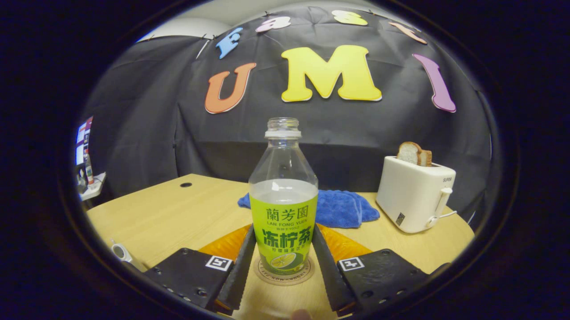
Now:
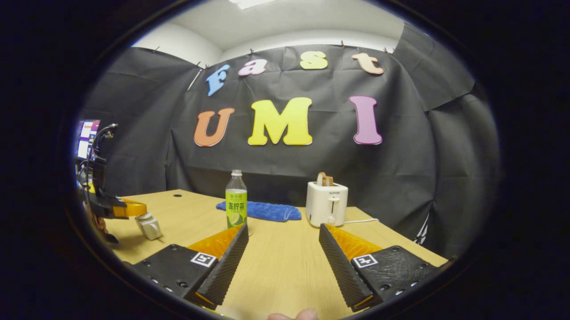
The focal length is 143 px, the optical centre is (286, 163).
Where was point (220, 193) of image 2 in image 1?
[244, 174]
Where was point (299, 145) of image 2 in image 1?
[363, 100]
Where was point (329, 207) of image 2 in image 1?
[435, 203]
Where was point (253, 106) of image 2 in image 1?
[283, 54]
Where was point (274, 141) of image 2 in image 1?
[324, 95]
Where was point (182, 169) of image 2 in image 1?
[194, 146]
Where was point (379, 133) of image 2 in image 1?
[452, 100]
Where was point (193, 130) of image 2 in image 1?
[204, 97]
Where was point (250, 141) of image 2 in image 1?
[285, 97]
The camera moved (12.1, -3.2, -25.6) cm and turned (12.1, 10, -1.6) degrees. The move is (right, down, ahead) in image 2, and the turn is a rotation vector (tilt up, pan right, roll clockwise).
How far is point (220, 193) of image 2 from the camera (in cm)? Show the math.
In image 1: (244, 174)
Lens distortion: too large to triangulate
Depth by eye ≈ 77.4 cm
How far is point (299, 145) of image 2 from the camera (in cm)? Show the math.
In image 1: (363, 100)
Lens distortion: too large to triangulate
Depth by eye ≈ 70.5 cm
